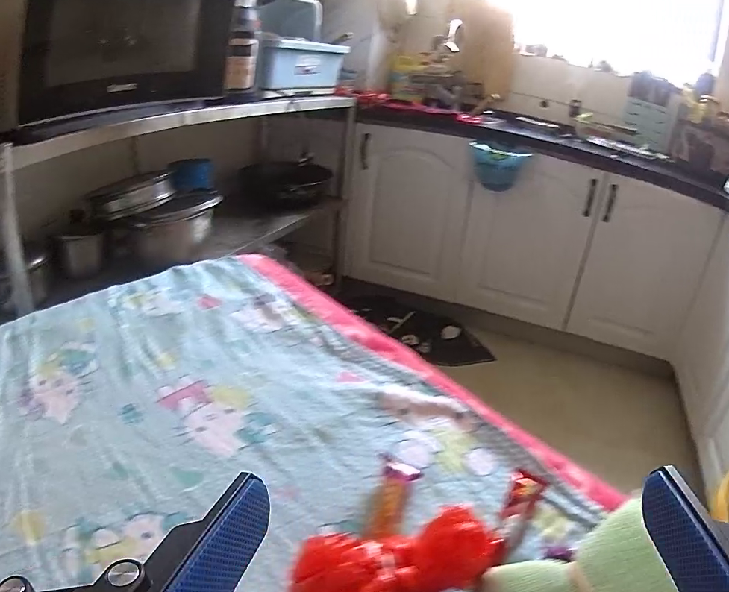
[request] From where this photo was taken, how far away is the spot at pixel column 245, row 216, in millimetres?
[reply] About 1346 millimetres from the camera.
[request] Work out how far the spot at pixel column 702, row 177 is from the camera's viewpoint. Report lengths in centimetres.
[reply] Roughly 128.4 centimetres from the viewpoint.
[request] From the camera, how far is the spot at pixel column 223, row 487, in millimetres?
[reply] The depth is 316 millimetres.
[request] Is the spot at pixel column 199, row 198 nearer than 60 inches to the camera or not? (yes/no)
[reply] Yes
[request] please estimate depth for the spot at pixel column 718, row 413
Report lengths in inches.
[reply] It's roughly 35.3 inches from the lens.
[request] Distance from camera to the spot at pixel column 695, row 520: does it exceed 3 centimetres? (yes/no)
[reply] Yes
